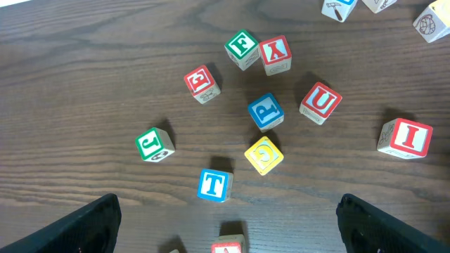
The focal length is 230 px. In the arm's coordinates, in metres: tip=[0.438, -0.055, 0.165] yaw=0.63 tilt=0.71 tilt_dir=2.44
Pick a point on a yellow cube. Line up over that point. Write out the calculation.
Yellow cube: at (264, 155)
Going straight down, the gripper lands at: (255, 191)
Offset right in the picture ≈ 0.013 m
Offset up in the picture ≈ 0.036 m
Picture right, in the arm's axes = (cos(yaw), sin(yaw)) = (cos(0.63), sin(0.63)) = (0.808, 0.589)
Picture up, in the arm's axes = (-sin(yaw), cos(yaw)) = (-0.589, 0.808)
Move = offset right · picture right + offset up · picture up = 0.013 · (0.808, 0.589) + 0.036 · (-0.589, 0.808) = (-0.011, 0.037) m
Goal = tip + move = (0.438, -0.055) + (-0.011, 0.037) = (0.427, -0.018) m
Length of the move = √((-0.011)² + 0.037²) = 0.039 m
Lined up before moving (within 0.02 m)? 0.039 ≥ 0.02, so no
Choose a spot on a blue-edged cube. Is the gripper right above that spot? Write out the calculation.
Blue-edged cube: at (266, 112)
Going straight down, the gripper lands at: (255, 191)
Offset right in the picture ≈ 0.016 m
Offset up in the picture ≈ 0.083 m
Picture right, in the arm's axes = (cos(yaw), sin(yaw)) = (cos(0.63), sin(0.63)) = (0.808, 0.589)
Picture up, in the arm's axes = (-sin(yaw), cos(yaw)) = (-0.589, 0.808)
Move = offset right · picture right + offset up · picture up = 0.016 · (0.808, 0.589) + 0.083 · (-0.589, 0.808) = (-0.036, 0.076) m
Goal = tip + move = (0.438, -0.055) + (-0.036, 0.076) = (0.402, 0.021) m
Length of the move = √((-0.036)² + 0.076²) = 0.084 m
Lined up (within 0.02 m)? 0.084 ≥ 0.02, so no
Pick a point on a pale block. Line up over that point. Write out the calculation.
Pale block: at (341, 10)
Going straight down, the gripper lands at: (255, 191)
Offset right in the picture ≈ 0.105 m
Offset up in the picture ≈ 0.200 m
Picture right, in the arm's axes = (cos(yaw), sin(yaw)) = (cos(0.63), sin(0.63)) = (0.808, 0.589)
Picture up, in the arm's axes = (-sin(yaw), cos(yaw)) = (-0.589, 0.808)
Move = offset right · picture right + offset up · picture up = 0.105 · (0.808, 0.589) + 0.200 · (-0.589, 0.808) = (-0.033, 0.223) m
Goal = tip + move = (0.438, -0.055) + (-0.033, 0.223) = (0.405, 0.168) m
Length of the move = √((-0.033)² + 0.223²) = 0.225 m
Lined up before moving (within 0.02 m)? 0.225 ≥ 0.02, so no
